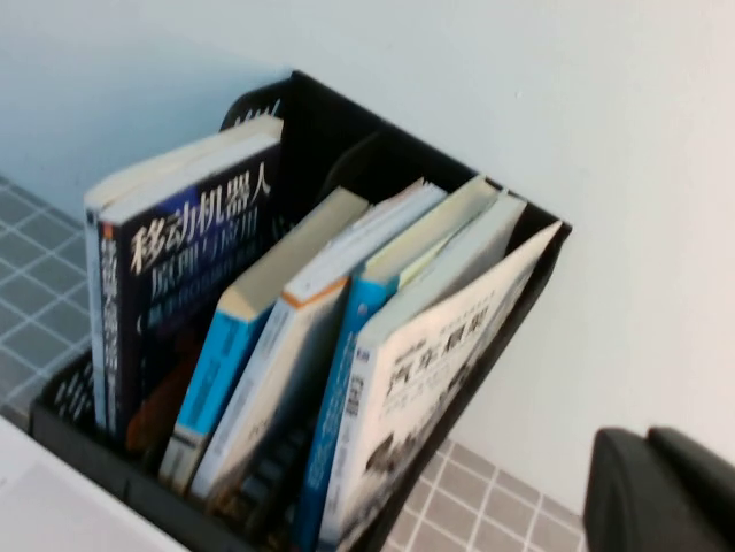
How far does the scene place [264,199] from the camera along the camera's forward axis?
535 mm

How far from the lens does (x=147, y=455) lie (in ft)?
1.505

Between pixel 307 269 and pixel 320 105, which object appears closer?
pixel 307 269

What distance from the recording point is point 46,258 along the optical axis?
26.78 inches

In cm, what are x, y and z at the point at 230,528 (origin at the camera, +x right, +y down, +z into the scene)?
(-8.3, 14.8, 44.0)

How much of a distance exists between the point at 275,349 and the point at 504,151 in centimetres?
24.6

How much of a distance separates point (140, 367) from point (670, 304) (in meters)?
0.392

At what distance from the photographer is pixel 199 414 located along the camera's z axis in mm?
427

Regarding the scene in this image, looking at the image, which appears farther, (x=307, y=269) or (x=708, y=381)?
(x=708, y=381)

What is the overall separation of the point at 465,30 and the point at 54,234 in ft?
1.513

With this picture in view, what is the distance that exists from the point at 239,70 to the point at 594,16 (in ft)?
0.940

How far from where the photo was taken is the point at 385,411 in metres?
0.421

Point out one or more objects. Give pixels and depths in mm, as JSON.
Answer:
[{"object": "blue-spined book", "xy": [326, 420], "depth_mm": 430}, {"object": "dark-covered book", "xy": [185, 277], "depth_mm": 468}, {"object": "large thin white-covered book", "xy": [442, 381], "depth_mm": 480}]

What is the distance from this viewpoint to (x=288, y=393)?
45.3 centimetres

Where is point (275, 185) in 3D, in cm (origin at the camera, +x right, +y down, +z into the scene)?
(-6.9, -8.6, 54.7)

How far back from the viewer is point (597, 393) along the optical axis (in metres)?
0.602

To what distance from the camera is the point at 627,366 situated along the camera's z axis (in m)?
0.577
